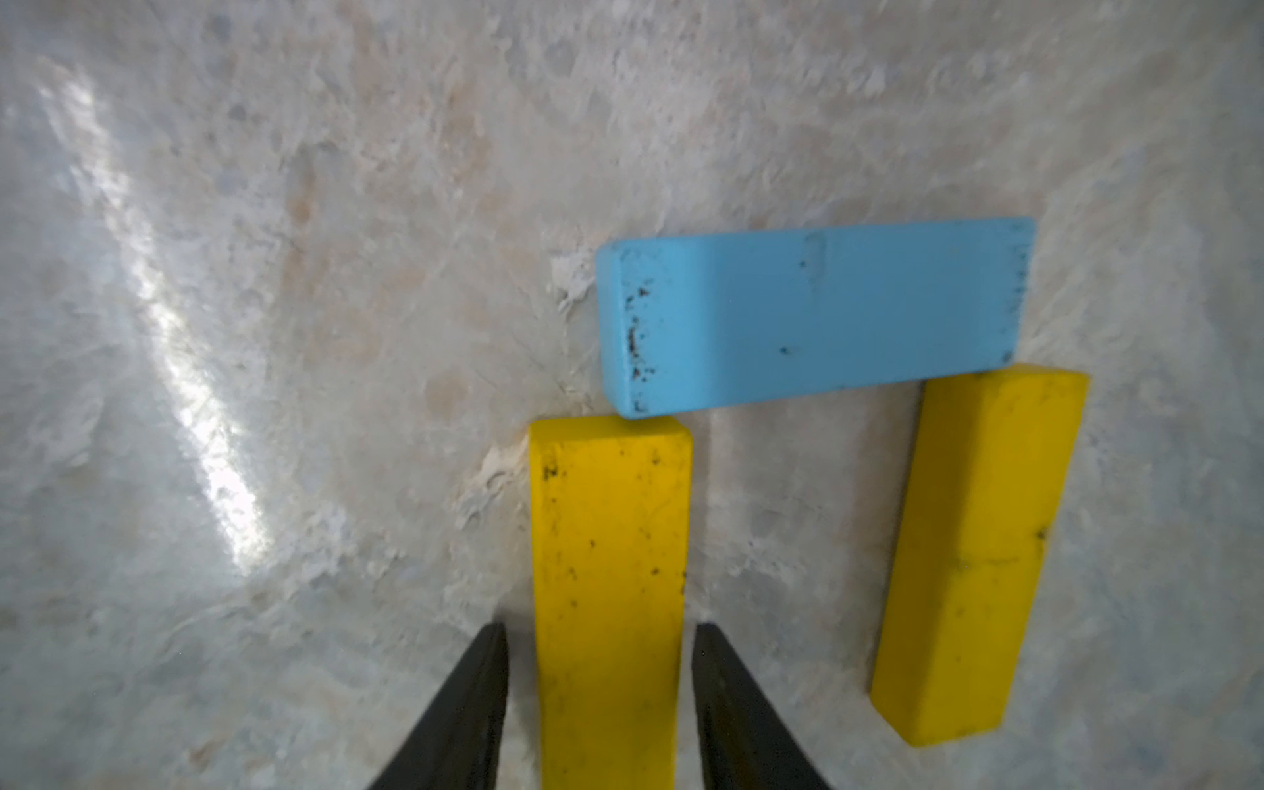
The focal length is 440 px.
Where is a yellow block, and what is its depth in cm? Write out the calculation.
Position in the image: (998, 426)
Edge pixels: (935, 742), (1010, 366)
Size in the image = sqrt((1010 - 935)^2 + (742 - 366)^2) = 383 px
Physical size: about 9.1 cm
Depth = focal length * physical size / size in the image = 440 * 9.1 / 383 = 10.5 cm
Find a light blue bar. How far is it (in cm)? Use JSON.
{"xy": [779, 314], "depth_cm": 8.1}
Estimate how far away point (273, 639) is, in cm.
8.7
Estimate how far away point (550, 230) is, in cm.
8.3
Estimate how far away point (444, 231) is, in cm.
7.9
